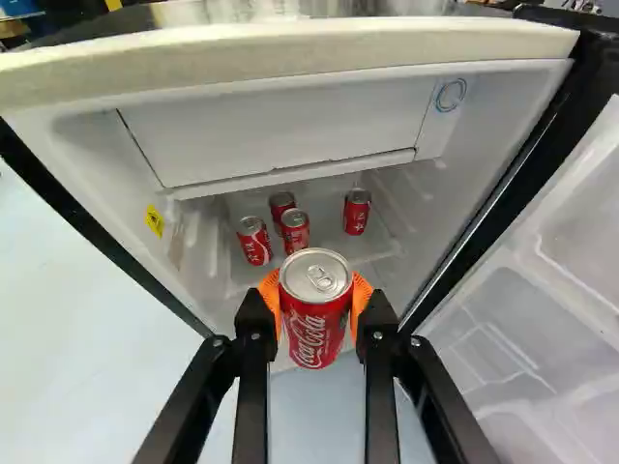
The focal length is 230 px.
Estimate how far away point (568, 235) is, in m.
0.221
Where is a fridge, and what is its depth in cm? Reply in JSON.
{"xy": [158, 135], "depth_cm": 22.1}
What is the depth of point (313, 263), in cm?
17.0
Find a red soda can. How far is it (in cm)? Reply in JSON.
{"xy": [252, 234], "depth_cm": 43.1}
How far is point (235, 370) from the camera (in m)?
0.117
